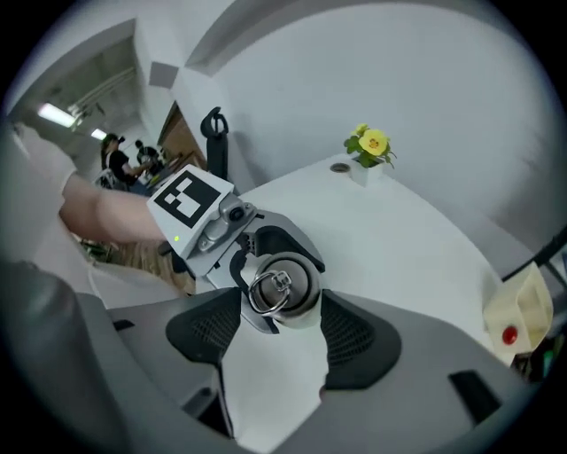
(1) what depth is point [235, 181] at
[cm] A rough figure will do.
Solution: about 112 centimetres
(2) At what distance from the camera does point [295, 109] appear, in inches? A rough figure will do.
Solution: about 21 inches
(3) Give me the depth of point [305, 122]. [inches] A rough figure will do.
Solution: about 22 inches
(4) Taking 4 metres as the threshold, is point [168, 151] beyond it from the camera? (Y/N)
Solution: N
